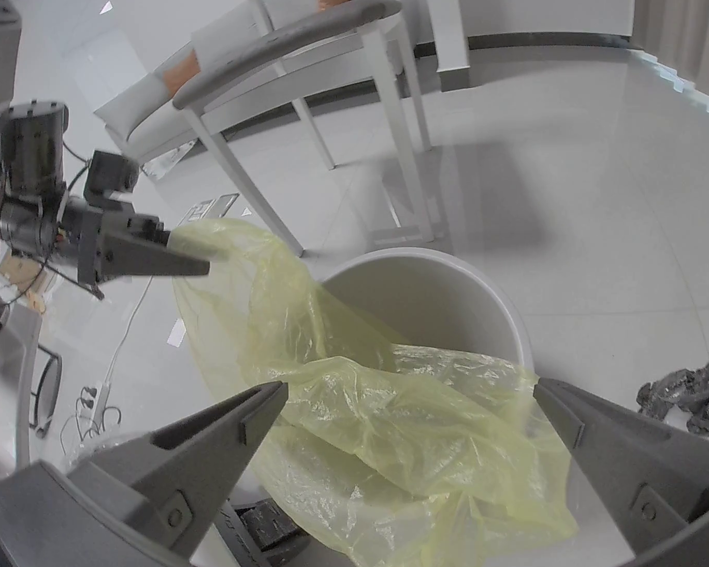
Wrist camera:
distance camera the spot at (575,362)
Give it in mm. 320 mm
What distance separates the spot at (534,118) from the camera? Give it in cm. 65.0 cm
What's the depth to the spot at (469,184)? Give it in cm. 59.9 cm
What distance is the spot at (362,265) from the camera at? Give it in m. 0.274 m
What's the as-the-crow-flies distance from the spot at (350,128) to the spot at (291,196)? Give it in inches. 16.6 in
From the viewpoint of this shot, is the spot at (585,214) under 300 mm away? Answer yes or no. no
